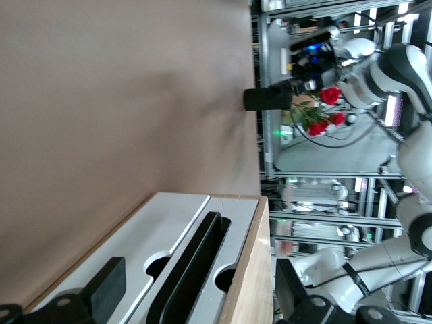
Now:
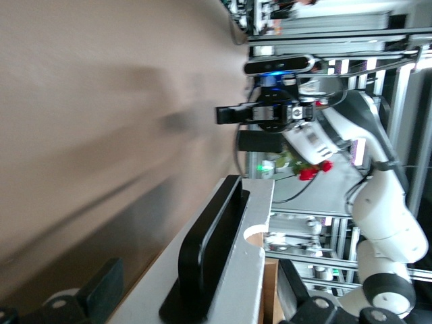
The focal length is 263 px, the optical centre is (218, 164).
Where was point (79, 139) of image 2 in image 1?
[35, 71]
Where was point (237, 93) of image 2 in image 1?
[240, 50]
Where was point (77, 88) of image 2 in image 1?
[23, 18]
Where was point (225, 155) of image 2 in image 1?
[228, 113]
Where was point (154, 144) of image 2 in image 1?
[132, 89]
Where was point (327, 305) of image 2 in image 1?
on the gripper
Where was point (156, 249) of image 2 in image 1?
[145, 193]
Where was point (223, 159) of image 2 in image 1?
[225, 117]
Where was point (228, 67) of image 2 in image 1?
[224, 19]
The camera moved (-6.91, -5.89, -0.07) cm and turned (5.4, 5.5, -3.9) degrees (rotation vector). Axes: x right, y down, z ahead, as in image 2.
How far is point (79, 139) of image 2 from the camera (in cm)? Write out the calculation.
Same point in image 1: (35, 71)
Lens distortion: small
Without the rotation = (35, 71) rotated by (-5.4, -5.5, 3.9) degrees = (8, 79)
Parallax in x = 8 - 79 = -71 px
Pixels from centre = 8 - 218 = -210 px
Depth = (focal length * move right - pixels from centre * move ahead) / parallax = (263 * (-6.91) - (-210) * (-0.07)) / (-71) = (-1817.33 - 14.7) / (-71) = -1832.03 / (-71) = 25.8 cm
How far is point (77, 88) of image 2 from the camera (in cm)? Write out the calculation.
Same point in image 1: (23, 18)
Lens distortion: small
Without the rotation = (23, 18) rotated by (-5.4, -5.5, 3.9) degrees = (3, 25)
Parallax in x = 3 - 77 = -74 px
Pixels from centre = 3 - 218 = -215 px
Depth = (focal length * move right - pixels from centre * move ahead) / parallax = (263 * (-6.91) - (-215) * (-0.07)) / (-74) = (-1817.33 - 15.05) / (-74) = -1832.38 / (-74) = 24.8 cm
